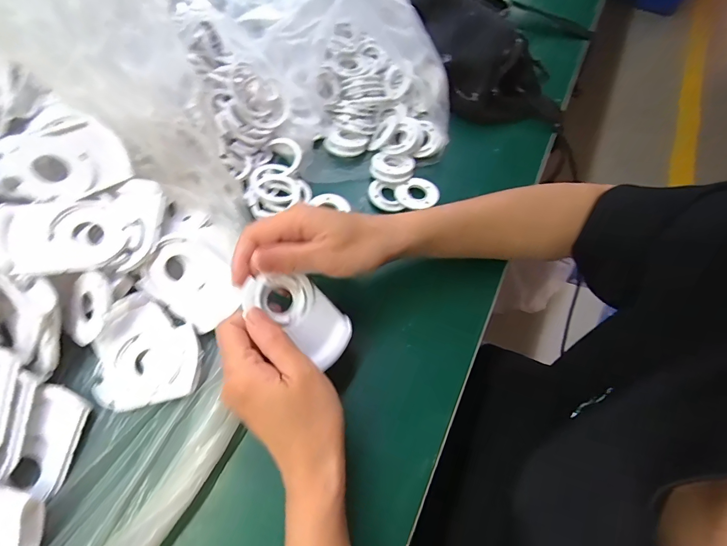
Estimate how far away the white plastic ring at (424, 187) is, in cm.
40.8
